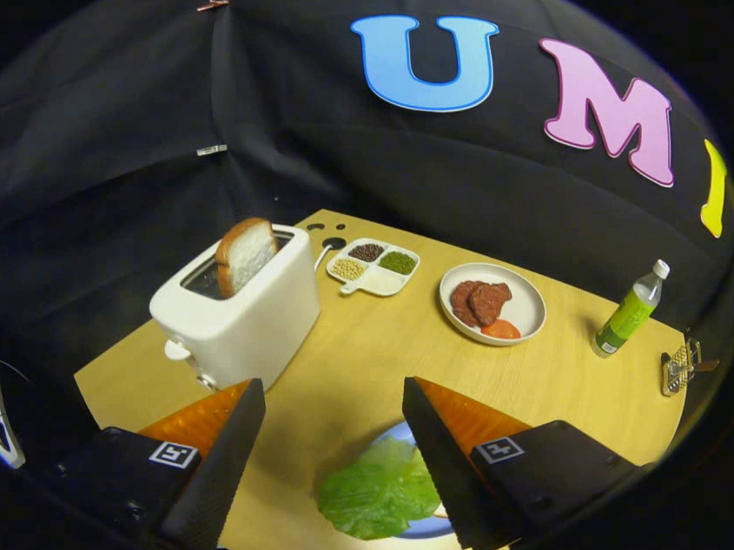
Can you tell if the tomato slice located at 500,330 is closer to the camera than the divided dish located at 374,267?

Yes.

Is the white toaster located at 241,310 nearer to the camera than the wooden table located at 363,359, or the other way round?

The white toaster.

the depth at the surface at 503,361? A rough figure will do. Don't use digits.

Thirty-seven centimetres.

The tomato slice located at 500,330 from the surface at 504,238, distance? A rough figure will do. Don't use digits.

Thirty centimetres.

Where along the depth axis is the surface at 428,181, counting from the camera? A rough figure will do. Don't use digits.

Sixty-two centimetres.

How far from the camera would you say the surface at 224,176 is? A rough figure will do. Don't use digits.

Eighty centimetres.

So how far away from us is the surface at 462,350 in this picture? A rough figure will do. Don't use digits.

Thirty-nine centimetres.

